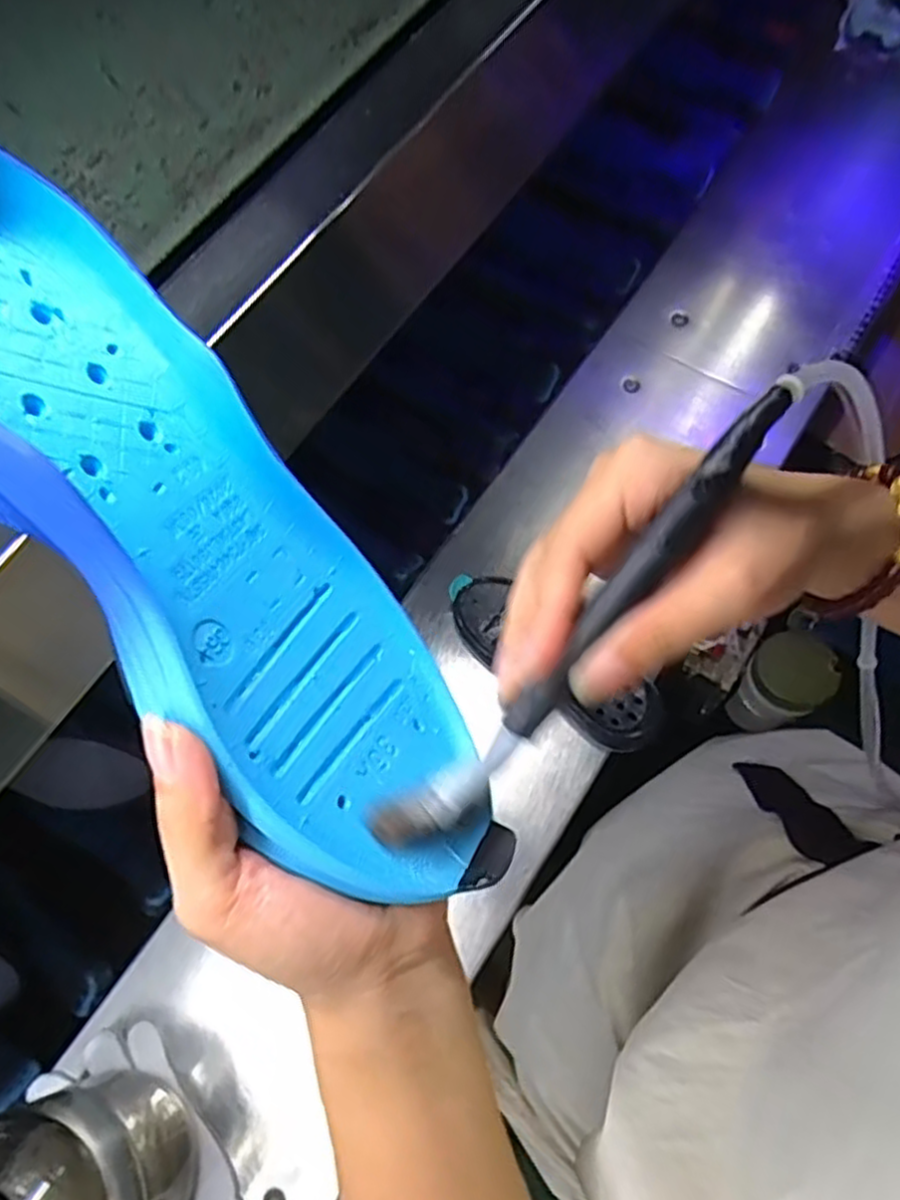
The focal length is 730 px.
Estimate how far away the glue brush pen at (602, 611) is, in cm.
22.1
